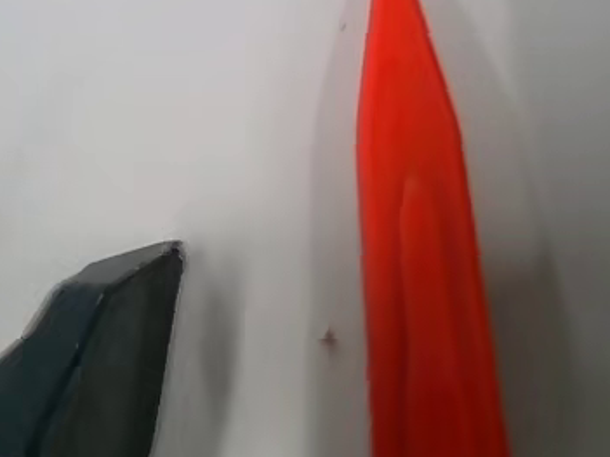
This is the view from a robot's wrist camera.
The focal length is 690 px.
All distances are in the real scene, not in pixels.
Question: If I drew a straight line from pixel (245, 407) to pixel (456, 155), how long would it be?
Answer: ~1.8 in

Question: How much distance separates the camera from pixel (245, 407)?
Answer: ~3.8 in

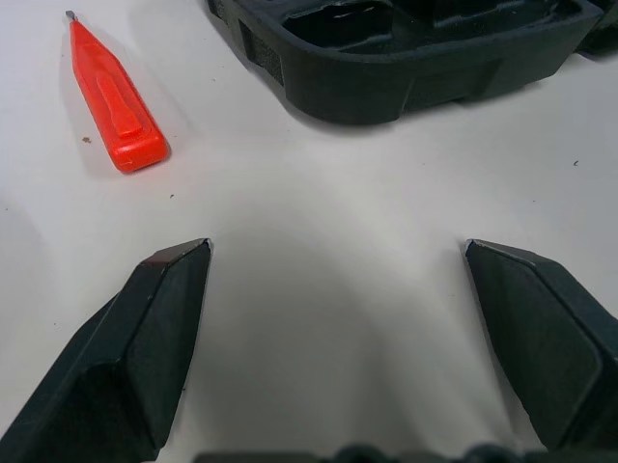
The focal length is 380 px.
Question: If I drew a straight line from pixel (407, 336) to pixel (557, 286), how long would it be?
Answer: ~1.4 in

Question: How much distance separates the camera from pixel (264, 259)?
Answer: ~4.0 in

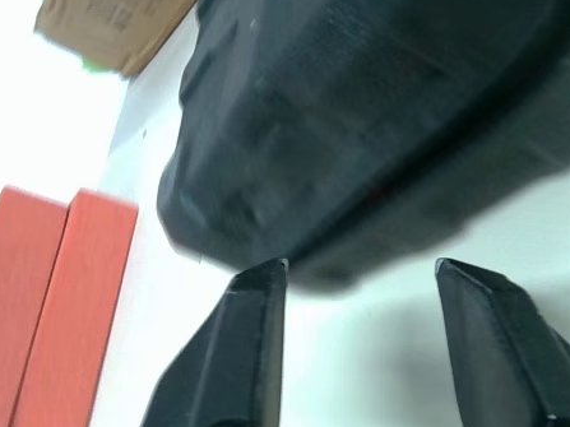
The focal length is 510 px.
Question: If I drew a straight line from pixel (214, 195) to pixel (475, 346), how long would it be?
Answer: ~3.2 in

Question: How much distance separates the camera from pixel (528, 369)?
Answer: ~2.5 in

